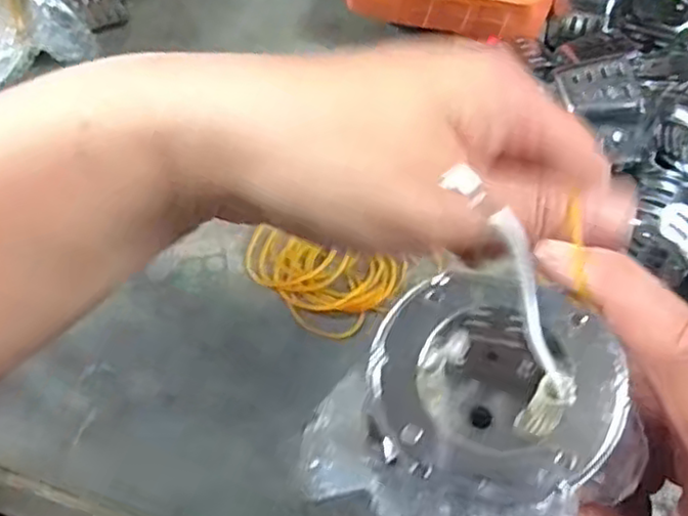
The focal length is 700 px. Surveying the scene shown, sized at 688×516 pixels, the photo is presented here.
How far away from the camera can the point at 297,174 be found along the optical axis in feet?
0.555

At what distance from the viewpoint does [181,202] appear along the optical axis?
0.182m

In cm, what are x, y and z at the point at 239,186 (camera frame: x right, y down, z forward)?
(-2.6, -1.7, 17.3)

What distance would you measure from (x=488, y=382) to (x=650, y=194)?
0.196 m

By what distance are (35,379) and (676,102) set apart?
34.7cm

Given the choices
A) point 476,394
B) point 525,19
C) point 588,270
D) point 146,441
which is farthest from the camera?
point 525,19

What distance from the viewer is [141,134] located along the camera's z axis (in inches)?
6.69

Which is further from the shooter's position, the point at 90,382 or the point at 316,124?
the point at 90,382

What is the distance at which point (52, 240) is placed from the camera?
18.6cm

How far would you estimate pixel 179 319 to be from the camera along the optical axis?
0.381m

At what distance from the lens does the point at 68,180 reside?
175mm

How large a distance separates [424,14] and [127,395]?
11.06 inches

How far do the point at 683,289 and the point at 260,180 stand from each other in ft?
0.919

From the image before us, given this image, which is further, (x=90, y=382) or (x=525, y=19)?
(x=525, y=19)

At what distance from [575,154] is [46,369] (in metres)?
0.290

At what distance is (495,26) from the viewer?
41.5 centimetres

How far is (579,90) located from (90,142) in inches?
10.05

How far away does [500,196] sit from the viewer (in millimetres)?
178

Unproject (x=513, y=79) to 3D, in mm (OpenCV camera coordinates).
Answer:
(45, -47, 185)

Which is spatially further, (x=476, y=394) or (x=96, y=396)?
(x=96, y=396)

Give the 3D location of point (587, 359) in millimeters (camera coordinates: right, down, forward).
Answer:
(57, 24, 162)

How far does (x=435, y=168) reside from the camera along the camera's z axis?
172 millimetres

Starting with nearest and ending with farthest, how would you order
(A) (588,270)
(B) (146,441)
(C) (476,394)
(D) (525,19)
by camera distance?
(A) (588,270) → (C) (476,394) → (B) (146,441) → (D) (525,19)
